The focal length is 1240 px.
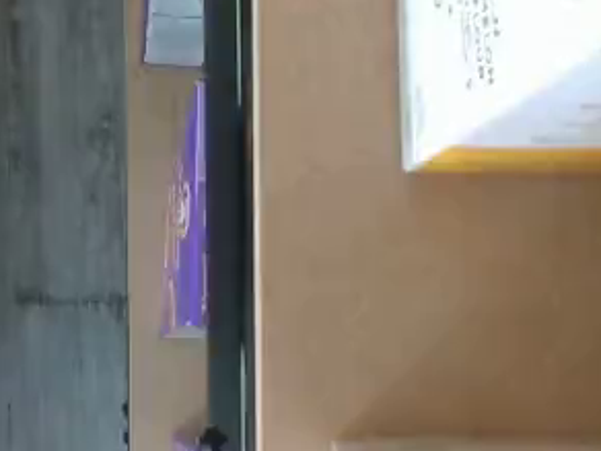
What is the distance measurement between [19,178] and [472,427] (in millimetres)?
772

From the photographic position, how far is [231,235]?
286 millimetres

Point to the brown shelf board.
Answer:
(416, 314)

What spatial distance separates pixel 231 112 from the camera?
285mm

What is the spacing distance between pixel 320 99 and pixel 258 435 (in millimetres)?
68

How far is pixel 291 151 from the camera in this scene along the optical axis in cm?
24.9

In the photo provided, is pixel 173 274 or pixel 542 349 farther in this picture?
pixel 173 274

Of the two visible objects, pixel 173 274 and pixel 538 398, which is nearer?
pixel 538 398

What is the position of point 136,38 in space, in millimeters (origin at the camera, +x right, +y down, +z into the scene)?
(-121, -137, 924)

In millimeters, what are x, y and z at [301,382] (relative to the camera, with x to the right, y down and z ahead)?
(0, 31, 243)

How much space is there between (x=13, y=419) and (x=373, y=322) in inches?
29.56

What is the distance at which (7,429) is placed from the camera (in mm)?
945

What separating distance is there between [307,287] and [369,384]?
2.3 cm

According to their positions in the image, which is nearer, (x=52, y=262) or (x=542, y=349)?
(x=542, y=349)

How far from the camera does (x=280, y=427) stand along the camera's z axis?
0.241 metres

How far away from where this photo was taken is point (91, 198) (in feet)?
3.214

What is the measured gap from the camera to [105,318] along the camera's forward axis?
96.9cm

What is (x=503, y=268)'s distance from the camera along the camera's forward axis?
0.829 ft
